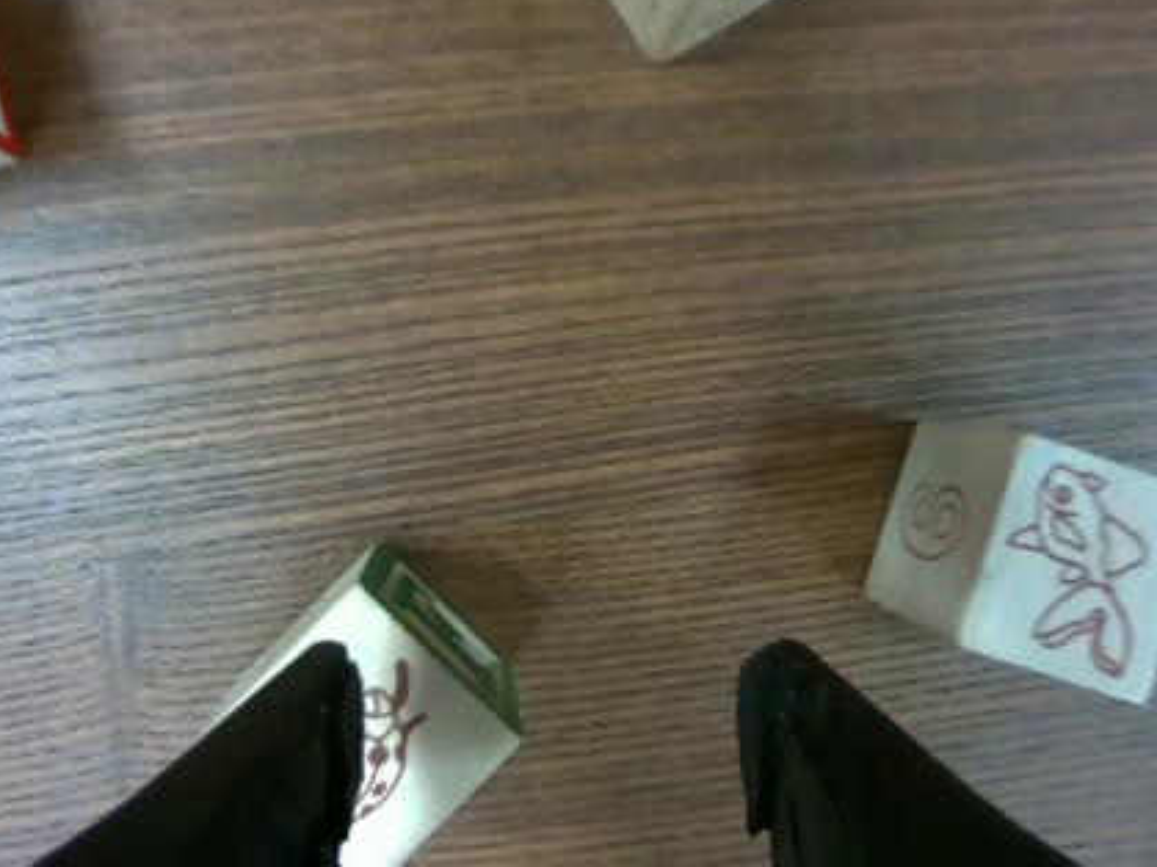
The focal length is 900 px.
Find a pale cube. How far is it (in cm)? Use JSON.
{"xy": [1039, 537], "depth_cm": 11.9}
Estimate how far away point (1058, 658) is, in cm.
11.9
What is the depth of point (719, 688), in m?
0.146
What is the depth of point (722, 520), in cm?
14.6
